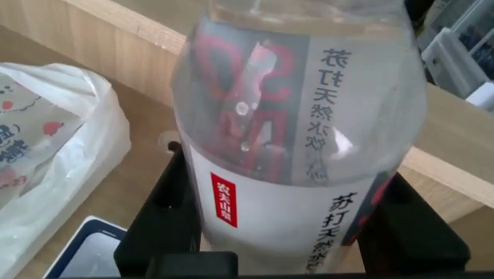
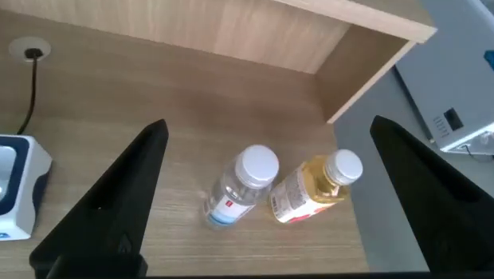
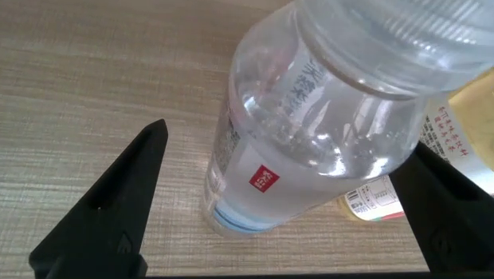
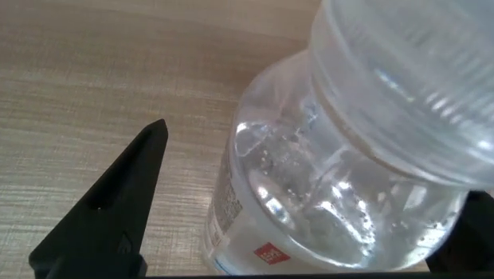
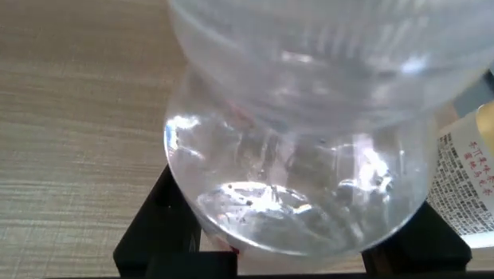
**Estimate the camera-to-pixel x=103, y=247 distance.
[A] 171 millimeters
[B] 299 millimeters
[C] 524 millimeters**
A

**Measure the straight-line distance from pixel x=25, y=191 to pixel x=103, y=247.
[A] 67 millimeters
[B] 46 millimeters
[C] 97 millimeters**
A

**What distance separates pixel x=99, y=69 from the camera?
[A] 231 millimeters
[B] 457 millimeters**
A

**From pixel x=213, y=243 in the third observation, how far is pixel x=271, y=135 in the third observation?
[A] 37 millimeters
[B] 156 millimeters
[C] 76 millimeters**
B

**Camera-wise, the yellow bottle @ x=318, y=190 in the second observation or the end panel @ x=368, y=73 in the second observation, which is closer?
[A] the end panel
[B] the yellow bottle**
B

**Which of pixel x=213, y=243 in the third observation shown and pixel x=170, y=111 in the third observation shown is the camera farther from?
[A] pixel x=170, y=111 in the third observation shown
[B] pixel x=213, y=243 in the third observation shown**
A

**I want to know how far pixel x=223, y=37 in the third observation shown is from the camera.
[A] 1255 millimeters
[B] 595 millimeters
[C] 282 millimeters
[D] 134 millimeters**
C

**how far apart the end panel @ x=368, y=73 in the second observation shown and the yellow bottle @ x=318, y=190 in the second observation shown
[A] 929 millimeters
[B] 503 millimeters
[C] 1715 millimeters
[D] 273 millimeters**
D

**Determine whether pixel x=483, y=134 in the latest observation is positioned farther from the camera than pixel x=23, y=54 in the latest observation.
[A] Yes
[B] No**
B

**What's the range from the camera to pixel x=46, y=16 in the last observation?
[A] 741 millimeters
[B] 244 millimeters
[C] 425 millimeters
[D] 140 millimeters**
B

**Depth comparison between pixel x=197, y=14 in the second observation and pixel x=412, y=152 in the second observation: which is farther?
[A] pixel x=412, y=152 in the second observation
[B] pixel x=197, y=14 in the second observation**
B

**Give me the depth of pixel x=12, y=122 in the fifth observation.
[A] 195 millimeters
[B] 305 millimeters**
A

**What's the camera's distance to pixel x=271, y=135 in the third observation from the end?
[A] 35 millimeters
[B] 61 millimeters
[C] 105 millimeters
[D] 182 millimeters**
B

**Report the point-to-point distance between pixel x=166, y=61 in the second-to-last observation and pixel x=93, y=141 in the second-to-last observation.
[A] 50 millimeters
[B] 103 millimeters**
B

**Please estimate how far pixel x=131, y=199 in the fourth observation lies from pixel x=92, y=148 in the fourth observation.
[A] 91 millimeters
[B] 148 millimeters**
B

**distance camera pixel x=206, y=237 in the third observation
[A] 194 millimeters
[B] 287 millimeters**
A

